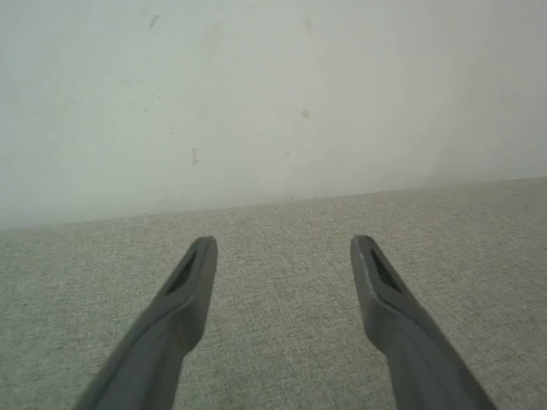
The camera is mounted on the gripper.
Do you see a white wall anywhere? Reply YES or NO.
YES
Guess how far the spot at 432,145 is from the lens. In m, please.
around 0.473 meters
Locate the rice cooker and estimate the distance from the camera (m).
This image doesn't seem to have a rice cooker in it.
